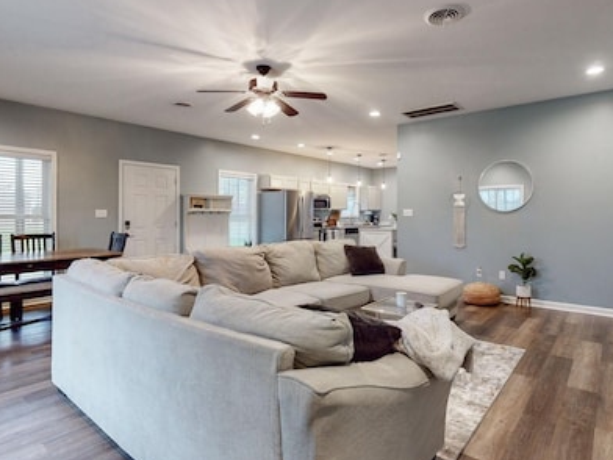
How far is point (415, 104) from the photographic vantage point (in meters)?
4.81

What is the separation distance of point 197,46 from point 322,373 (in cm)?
294

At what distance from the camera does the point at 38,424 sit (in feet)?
7.82

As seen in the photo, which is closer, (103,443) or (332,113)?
(103,443)

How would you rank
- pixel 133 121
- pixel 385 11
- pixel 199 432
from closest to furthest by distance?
pixel 199 432, pixel 385 11, pixel 133 121

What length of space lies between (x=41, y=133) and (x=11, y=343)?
9.36ft

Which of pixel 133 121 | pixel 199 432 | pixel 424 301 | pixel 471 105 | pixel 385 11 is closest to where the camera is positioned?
pixel 199 432

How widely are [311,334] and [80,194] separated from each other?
5.45m

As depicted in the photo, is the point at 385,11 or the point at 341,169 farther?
the point at 341,169

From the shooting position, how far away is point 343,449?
49.4 inches

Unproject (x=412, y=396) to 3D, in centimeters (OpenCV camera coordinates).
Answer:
(41, 64, 149)

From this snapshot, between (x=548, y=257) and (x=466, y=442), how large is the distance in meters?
3.55

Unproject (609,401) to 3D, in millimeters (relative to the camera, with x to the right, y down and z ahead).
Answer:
(1952, 1096, 2414)

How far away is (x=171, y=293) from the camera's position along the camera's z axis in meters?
1.92

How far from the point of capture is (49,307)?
16.8ft

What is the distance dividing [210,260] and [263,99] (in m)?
1.54

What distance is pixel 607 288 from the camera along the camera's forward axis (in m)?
4.32

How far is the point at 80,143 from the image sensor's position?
5.66 metres

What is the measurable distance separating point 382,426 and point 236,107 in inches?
130

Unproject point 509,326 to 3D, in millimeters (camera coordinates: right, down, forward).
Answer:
(2163, 1012, 4022)

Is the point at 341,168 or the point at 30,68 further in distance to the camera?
the point at 341,168

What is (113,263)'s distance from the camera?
114 inches

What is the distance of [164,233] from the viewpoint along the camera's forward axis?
264 inches
